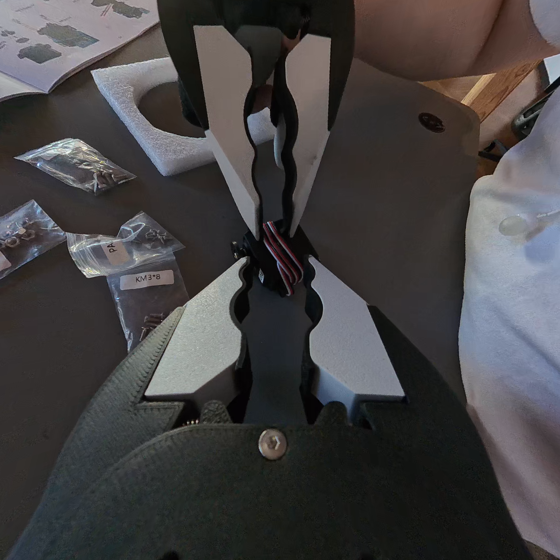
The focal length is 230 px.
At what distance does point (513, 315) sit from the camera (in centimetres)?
14.6

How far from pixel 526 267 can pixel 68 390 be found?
0.904 feet

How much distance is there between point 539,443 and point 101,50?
1.499 ft

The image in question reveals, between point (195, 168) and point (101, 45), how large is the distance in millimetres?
174

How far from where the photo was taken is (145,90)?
21.4 cm

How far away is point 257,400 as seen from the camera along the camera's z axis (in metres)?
0.138

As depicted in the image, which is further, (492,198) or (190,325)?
(492,198)

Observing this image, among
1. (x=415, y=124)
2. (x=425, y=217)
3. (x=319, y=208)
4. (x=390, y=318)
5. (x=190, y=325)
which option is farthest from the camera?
(x=415, y=124)

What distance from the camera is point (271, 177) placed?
207 mm

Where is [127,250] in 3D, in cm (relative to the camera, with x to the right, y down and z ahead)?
(-9.2, -1.8, 14.2)

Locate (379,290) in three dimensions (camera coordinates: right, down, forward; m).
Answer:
(0.077, 0.008, 0.183)

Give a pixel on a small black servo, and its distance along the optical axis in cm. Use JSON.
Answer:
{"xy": [257, 250], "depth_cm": 15.3}

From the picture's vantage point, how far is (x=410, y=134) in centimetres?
27.0

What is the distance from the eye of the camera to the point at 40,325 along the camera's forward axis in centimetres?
13.2

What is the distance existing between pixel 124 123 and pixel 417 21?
26.5cm

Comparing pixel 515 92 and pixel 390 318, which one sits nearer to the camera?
pixel 390 318

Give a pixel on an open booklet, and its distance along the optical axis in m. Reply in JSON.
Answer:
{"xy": [60, 39], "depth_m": 0.220}

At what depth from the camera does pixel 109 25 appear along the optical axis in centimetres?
24.3

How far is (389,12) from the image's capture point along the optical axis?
0.645ft
